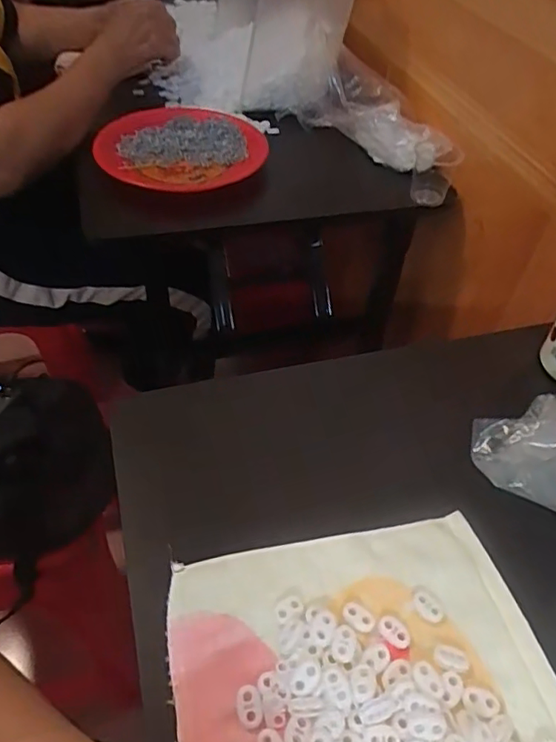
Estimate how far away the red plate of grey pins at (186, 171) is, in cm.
80.3
